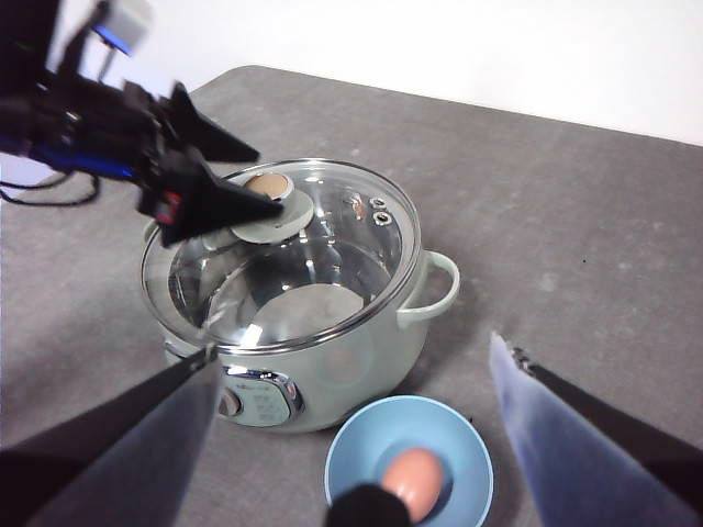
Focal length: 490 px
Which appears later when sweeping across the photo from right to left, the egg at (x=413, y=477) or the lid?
The lid
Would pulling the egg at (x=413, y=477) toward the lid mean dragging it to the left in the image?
Yes
